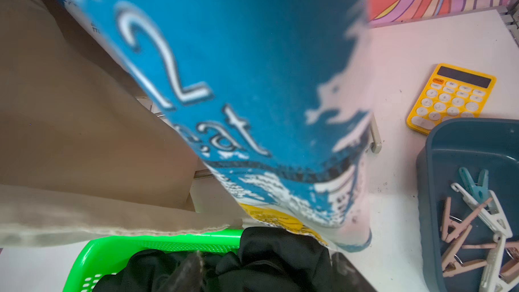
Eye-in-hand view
Input: Should a hand pushing the pink clothespin at <447, 237> toward the gripper rest on its left side, camera's view?
Output: No
Input: Judged from the camera's view, is the sentence 'the yellow calculator at <456, 91> is not on the gripper's right' true or false?
Output: False
Input: To set a cup down as far from the pink clothespin at <447, 237> as possible, which side of the image should it go on, right or left?
Output: Left
Input: If a hook dragged the yellow calculator at <456, 91> horizontally until it lined up with the picture's centre, would it move right or left?
Output: Left
